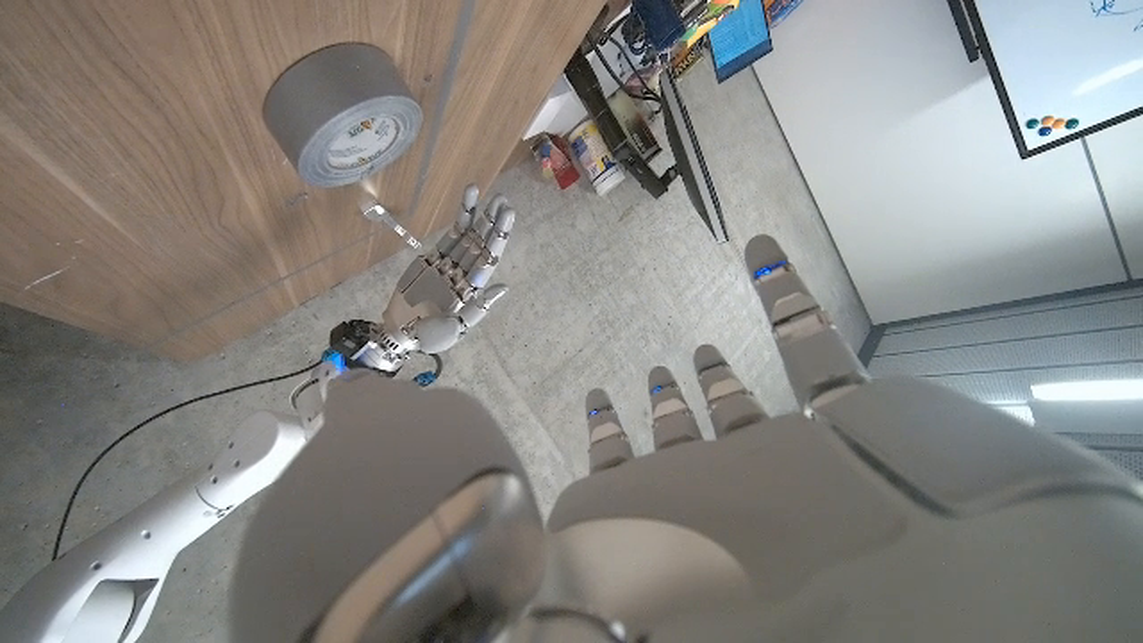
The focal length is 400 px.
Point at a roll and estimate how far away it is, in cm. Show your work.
Pixel: (343, 116)
Edges: (282, 150), (398, 78)
Apparent span = √((398 − 282)² + (150 − 78)²) = 137 px
Physical span ≈ 12.6 cm
Distance from the camera = focal length × physical span ÷ apparent span = 400 × 12.6 ÷ 137 = 36.8 cm
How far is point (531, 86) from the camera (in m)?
0.671
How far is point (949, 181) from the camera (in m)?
1.751
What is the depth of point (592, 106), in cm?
76.8
